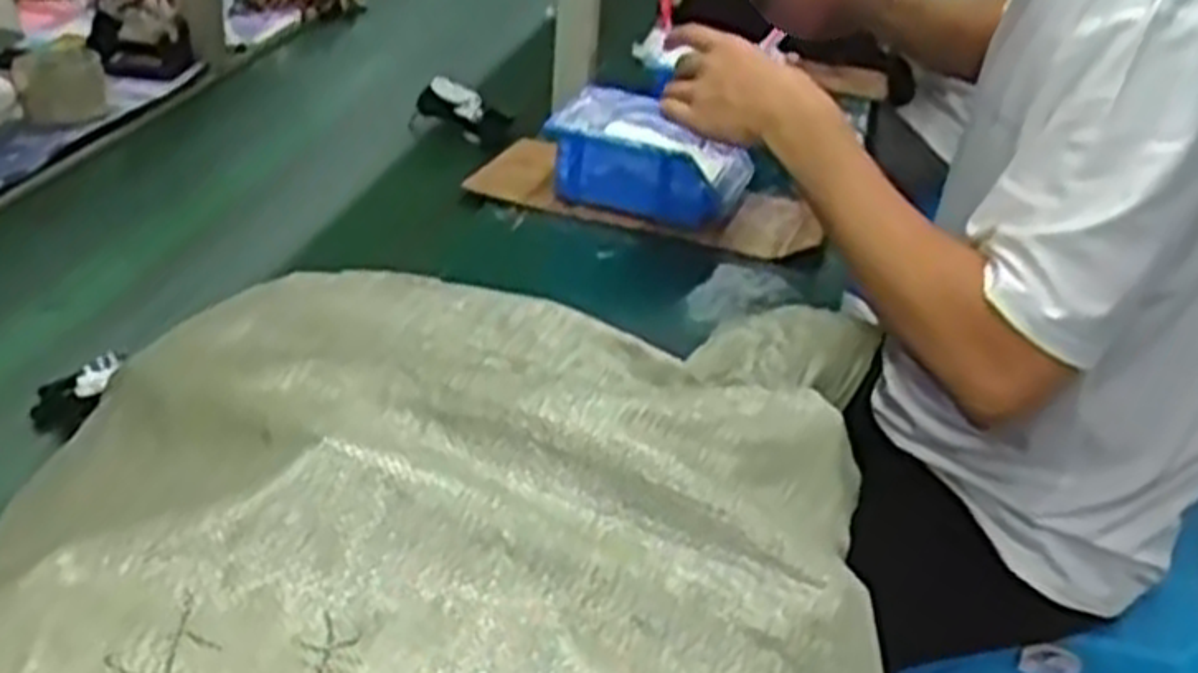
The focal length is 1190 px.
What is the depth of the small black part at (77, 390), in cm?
76.7
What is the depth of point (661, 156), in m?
1.01
